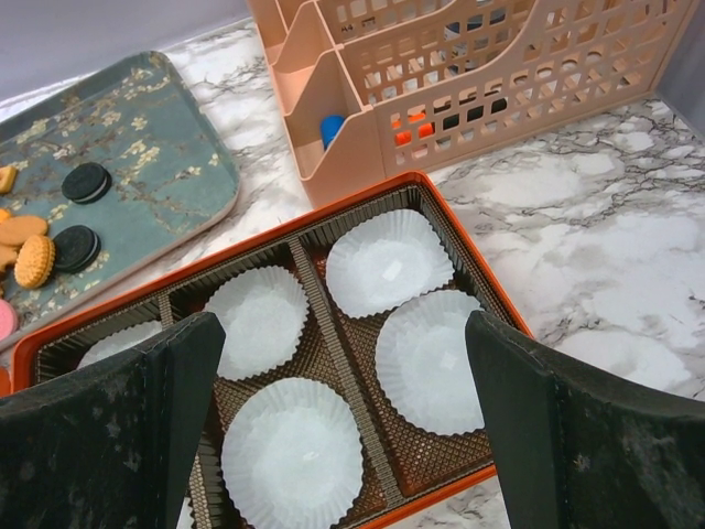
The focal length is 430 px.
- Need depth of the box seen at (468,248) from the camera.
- It's roughly 0.283 metres from the lens.
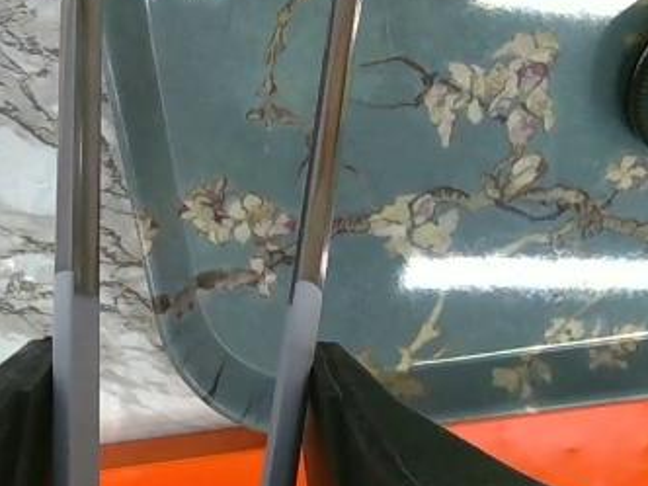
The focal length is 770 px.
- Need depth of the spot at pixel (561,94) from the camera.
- It's roughly 0.222 metres from the lens.
